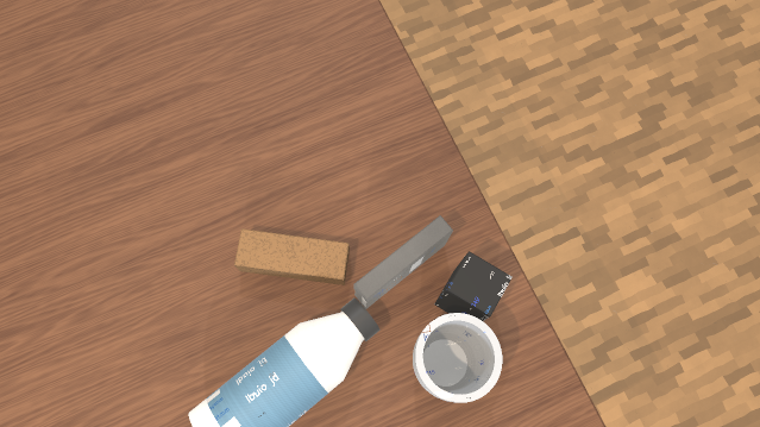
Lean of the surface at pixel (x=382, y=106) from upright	90°
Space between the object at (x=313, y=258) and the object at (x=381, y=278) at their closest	0.010 m
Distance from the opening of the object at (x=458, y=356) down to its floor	0.074 m
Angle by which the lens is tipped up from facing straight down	15°
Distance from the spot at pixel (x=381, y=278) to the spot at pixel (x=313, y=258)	0.059 m
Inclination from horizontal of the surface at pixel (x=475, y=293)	0°
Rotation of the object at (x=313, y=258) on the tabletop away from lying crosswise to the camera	7°
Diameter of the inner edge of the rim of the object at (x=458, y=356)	0.046 m
